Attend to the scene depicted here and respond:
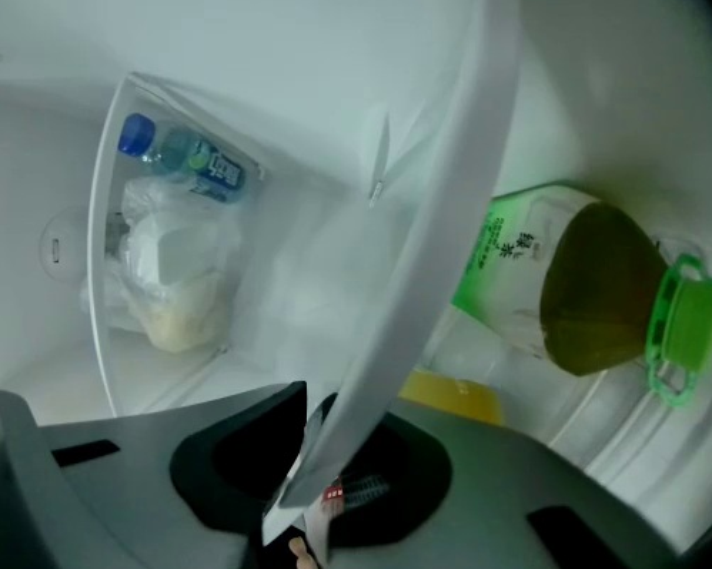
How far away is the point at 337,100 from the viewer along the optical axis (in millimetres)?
106

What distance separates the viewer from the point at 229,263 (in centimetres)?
32.7

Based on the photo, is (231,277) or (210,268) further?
(231,277)

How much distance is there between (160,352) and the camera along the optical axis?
30.7 centimetres

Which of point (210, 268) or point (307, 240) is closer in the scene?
point (210, 268)

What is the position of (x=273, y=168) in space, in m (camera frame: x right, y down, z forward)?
(-0.133, -0.193, 0.311)

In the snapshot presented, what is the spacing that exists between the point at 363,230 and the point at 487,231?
0.827 ft

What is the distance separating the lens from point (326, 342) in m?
0.408

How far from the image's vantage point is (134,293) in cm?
20.6

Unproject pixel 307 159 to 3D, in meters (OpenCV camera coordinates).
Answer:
(-0.057, -0.157, 0.240)

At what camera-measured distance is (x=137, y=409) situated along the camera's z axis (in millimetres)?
195

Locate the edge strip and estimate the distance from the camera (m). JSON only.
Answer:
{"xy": [433, 261], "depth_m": 0.051}

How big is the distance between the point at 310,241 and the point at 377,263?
12.2cm

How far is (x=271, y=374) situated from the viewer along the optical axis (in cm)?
42.5

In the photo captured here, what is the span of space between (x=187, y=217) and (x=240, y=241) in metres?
0.167

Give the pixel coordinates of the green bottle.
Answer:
(577, 283)

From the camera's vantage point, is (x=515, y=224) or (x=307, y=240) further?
(x=307, y=240)

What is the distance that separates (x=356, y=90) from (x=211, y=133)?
0.606 feet

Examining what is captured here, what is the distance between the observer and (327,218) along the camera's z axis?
0.355 metres
